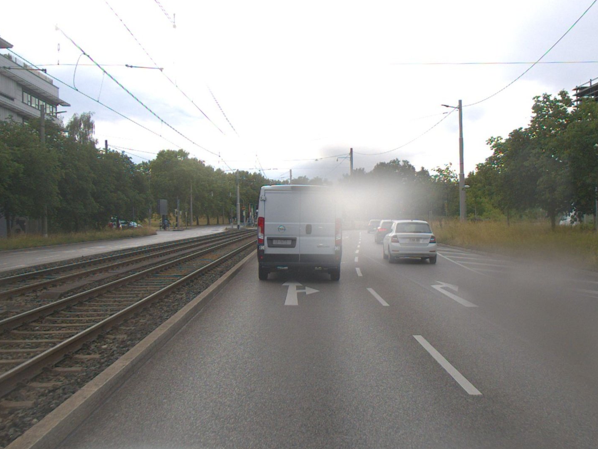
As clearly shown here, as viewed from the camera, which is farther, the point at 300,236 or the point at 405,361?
the point at 300,236

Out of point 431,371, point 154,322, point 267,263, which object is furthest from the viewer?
point 267,263

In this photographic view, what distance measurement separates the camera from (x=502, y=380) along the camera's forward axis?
6491mm

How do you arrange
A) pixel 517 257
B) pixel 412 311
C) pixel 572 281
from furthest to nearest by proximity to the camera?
pixel 517 257 > pixel 572 281 > pixel 412 311

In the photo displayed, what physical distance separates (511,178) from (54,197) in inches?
1418

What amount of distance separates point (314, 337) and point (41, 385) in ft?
11.6

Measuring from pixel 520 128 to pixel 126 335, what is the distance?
3056 centimetres

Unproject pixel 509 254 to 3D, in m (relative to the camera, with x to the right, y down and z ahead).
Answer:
(8.18, 1.12, 26.27)

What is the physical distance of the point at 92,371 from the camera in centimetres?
645

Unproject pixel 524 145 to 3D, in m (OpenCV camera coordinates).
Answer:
(11.59, -3.88, 34.56)

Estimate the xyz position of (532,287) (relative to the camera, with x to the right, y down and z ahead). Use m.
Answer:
(5.34, 1.36, 15.39)

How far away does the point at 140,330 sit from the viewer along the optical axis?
29.1ft

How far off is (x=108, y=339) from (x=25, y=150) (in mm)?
47754

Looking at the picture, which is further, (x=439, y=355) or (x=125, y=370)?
(x=439, y=355)

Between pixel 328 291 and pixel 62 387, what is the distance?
8579 millimetres

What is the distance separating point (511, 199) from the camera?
35072 mm

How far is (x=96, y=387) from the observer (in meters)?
5.60

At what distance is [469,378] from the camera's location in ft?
21.6

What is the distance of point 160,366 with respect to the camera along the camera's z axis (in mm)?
7008

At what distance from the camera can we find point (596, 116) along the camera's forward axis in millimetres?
26106

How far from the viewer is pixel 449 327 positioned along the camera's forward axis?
31.4 feet

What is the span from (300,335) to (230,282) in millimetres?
7348
